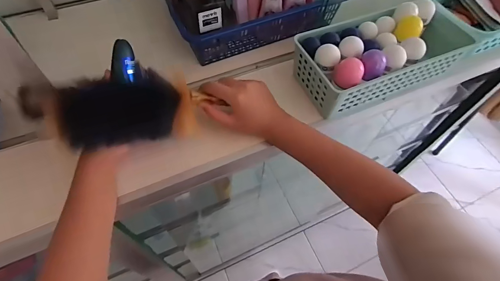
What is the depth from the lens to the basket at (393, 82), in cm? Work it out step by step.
Opposite edges: (299, 84), (470, 35)
Actual size parallel to the image plane ≈ 30.9 cm
Apparent size = sqrt((470 - 299)^2 + (84 - 35)^2) = 178 px
Focal length ≈ 300 px
Depth = focal length * actual size / apparent size = 300 * 30.9 / 178 = 52.1 cm
